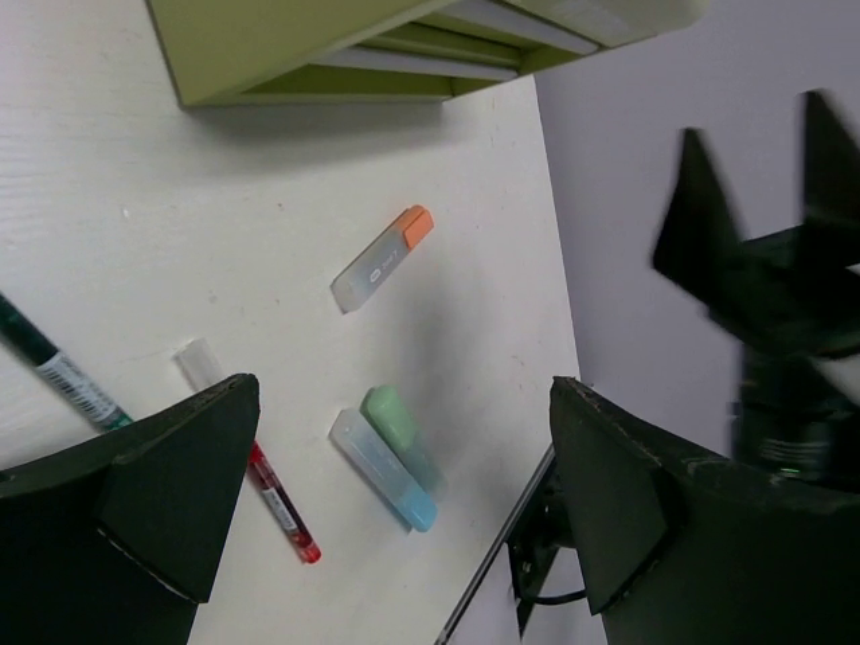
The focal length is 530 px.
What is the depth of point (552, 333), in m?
0.693
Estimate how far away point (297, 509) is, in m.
0.288
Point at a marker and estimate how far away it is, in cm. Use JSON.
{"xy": [28, 341], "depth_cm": 17.7}
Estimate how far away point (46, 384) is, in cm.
18.8
